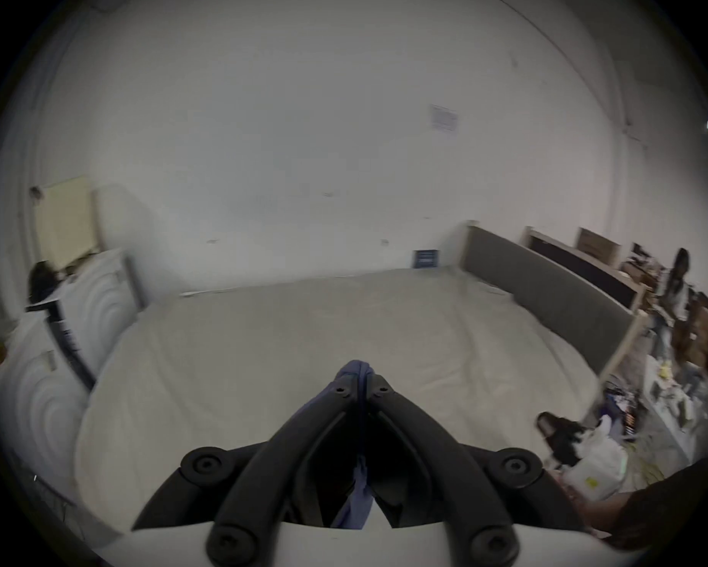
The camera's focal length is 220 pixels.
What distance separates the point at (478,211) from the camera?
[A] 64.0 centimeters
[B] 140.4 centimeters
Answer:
[B] 140.4 centimeters
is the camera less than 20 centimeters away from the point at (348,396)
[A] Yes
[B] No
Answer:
[A] Yes
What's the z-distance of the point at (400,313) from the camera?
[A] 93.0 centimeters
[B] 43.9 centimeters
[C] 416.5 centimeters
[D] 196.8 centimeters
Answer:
[A] 93.0 centimeters
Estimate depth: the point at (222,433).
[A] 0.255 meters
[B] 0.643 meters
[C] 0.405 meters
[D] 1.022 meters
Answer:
[C] 0.405 meters
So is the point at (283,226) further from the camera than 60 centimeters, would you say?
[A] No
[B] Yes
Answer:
[B] Yes
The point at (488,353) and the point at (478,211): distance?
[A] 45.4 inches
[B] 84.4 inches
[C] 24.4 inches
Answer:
[A] 45.4 inches
